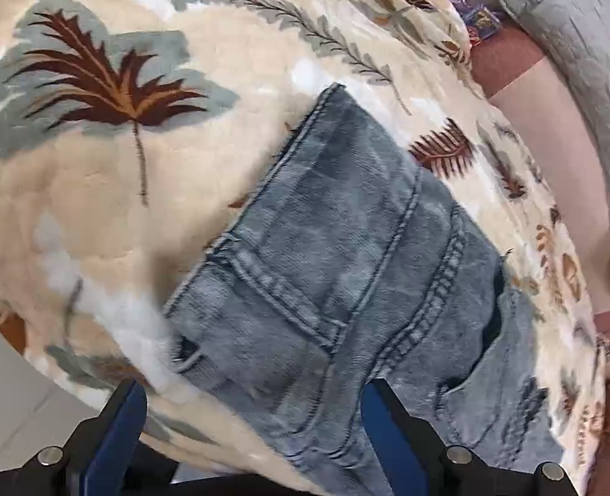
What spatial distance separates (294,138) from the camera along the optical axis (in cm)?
17.6

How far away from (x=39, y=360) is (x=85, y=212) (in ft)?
0.585

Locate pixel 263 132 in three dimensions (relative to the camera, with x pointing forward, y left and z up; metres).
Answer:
(0.198, 0.022, 0.067)

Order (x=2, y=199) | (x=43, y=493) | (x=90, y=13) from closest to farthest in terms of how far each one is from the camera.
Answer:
(x=43, y=493) < (x=2, y=199) < (x=90, y=13)

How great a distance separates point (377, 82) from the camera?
0.301 meters

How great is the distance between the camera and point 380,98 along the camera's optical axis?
0.956 feet

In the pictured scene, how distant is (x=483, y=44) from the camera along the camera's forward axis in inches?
22.66

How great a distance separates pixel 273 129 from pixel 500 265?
0.555 ft

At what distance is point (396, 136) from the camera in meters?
0.287

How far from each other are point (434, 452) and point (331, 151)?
0.142m

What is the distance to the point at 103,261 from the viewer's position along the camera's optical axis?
4.89 inches

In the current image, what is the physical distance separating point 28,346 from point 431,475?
0.289 metres

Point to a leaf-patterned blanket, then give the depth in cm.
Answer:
[78,182], 12.3 cm

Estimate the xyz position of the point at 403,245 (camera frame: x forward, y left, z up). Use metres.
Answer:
(0.172, -0.049, 0.002)

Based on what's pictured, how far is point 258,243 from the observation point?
14.5 centimetres

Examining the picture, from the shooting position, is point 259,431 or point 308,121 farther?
point 308,121

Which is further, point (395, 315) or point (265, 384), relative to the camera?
point (395, 315)

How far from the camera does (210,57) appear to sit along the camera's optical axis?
196mm
